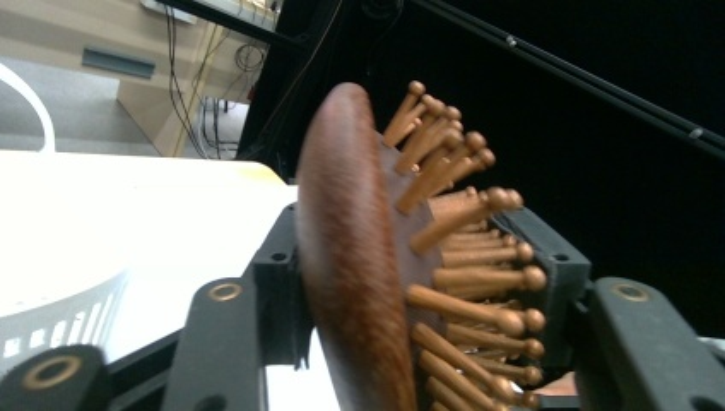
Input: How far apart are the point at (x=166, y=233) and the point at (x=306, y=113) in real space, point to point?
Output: Around 113 cm.
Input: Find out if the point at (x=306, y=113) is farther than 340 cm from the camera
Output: No.
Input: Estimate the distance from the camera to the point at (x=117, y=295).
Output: Around 19 cm.
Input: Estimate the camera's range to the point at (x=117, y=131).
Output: Around 157 cm.
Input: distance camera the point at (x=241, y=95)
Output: Around 163 cm.
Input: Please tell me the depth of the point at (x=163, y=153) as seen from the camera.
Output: Around 160 cm.
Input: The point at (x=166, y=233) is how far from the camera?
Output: Around 36 cm.
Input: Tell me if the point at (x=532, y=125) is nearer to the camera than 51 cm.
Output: No.
